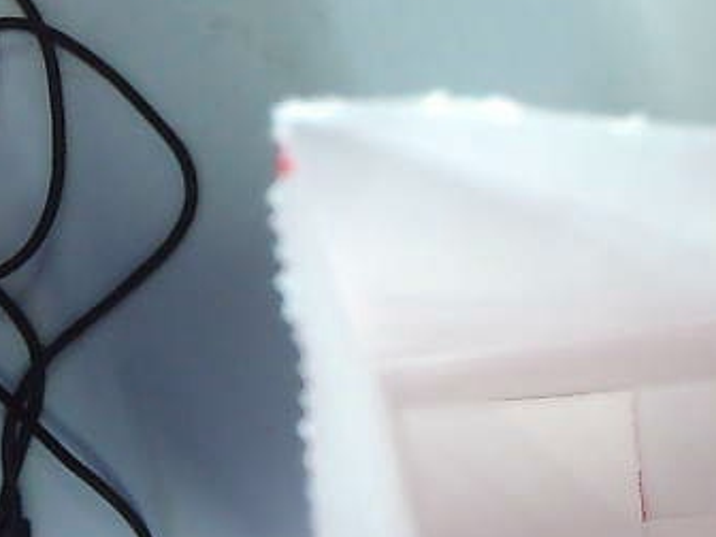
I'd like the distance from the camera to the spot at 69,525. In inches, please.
14.6 inches.

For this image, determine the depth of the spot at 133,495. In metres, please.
0.366 metres.

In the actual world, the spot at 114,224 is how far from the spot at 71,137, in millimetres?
34 millimetres.

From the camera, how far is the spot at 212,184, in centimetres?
36.0 centimetres.

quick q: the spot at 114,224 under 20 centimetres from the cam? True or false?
False.

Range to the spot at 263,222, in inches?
14.0 inches.

